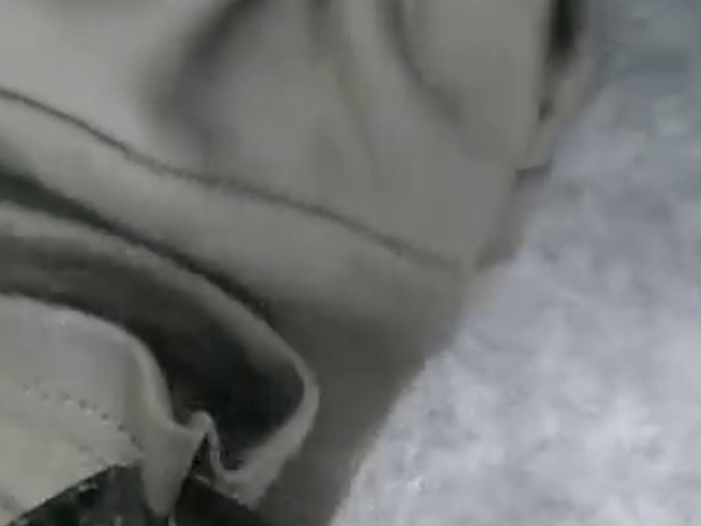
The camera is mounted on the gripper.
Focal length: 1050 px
depth of the spot at column 206, row 274
5.0 inches
How far is the spot at column 660, row 393 from me, looking through this camera?
5.7 inches
The spot at column 332, row 274 — depth?
5.0 inches
which of the spot at column 113, row 118 and the spot at column 300, row 471 does the camera see from farther away
The spot at column 300, row 471
What's the distance from my viewpoint to the spot at column 267, row 206?
4.9 inches
Please report the distance between the lens and the spot at column 592, row 87.
4.9 inches
how far the spot at column 300, row 471 from the spot at column 592, row 87
2.4 inches
What's the length of the vector from the spot at column 332, row 274 to the spot at column 206, row 274?
0.6 inches
